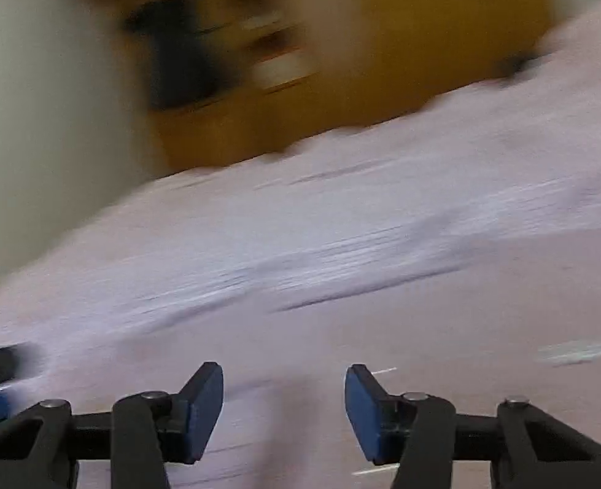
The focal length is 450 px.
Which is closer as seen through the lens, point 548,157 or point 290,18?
point 548,157

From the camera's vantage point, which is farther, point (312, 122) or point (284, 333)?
point (312, 122)

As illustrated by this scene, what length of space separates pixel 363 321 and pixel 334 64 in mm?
2675

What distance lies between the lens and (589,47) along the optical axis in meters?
1.016

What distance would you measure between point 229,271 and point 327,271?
10.3 centimetres

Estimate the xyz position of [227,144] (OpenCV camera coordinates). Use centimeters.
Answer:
(-57.9, -81.2, 361.2)

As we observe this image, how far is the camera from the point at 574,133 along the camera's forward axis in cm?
56.3

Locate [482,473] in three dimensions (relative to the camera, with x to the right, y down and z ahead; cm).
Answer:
(7.9, 9.5, 16.7)

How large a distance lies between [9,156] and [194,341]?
264.3 cm

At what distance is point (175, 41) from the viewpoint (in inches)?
131.35

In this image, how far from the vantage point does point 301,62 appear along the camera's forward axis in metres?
2.883

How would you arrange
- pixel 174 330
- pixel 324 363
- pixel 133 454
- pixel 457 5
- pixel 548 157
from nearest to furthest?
pixel 133 454
pixel 324 363
pixel 174 330
pixel 548 157
pixel 457 5

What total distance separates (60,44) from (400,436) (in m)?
3.671

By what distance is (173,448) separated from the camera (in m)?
0.083

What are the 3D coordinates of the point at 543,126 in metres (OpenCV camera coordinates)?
(0.396, -0.196, 0.658)

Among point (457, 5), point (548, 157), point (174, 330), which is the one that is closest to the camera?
point (174, 330)

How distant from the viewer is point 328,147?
4.258ft

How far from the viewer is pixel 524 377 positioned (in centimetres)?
22.1

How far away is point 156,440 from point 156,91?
3.851 metres

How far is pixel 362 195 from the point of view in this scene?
682 mm

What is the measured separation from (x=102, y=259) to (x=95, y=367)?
0.450 metres

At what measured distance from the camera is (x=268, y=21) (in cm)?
321.8

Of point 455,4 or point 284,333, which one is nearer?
point 284,333
